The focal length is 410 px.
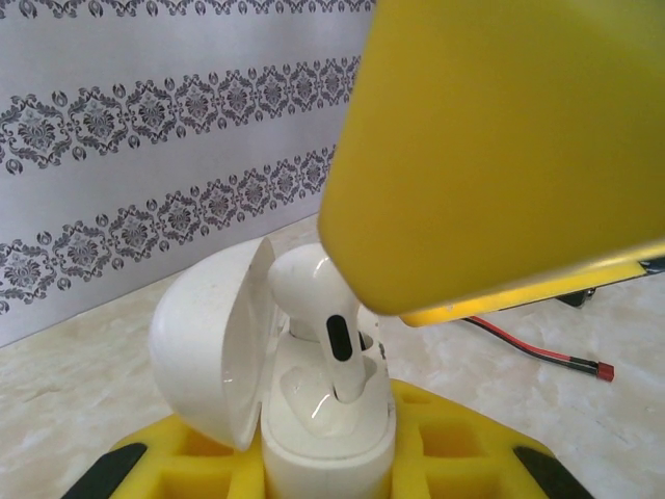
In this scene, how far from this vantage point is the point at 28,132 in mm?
400

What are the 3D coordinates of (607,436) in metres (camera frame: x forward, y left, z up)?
(0.275, -0.192, -0.125)

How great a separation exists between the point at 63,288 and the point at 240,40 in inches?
14.73

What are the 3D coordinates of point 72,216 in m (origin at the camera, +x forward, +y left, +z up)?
(0.446, 0.279, 0.040)

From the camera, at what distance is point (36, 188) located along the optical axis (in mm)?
417

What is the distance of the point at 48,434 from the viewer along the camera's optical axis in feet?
1.04

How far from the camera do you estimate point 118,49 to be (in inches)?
17.15

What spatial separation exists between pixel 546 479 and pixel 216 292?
53 mm

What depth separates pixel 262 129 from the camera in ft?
1.93

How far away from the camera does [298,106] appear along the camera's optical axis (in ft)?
2.04

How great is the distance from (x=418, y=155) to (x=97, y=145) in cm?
49.8

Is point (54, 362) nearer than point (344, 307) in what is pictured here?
No

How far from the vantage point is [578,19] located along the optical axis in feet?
0.08

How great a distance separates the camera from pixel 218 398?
0.05 meters

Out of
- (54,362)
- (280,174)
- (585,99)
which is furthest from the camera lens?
(280,174)

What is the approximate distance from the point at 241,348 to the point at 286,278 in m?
0.01

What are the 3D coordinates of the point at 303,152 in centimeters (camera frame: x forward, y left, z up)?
(65.2, 3.4, 16.0)

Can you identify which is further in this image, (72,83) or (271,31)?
(271,31)

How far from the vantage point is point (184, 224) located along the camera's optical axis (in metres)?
0.54

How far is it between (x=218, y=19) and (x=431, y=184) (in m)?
0.56

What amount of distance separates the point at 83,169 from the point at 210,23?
233 millimetres

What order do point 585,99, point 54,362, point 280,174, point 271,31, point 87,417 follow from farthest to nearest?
point 280,174 → point 271,31 → point 54,362 → point 87,417 → point 585,99

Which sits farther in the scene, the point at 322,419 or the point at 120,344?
the point at 120,344
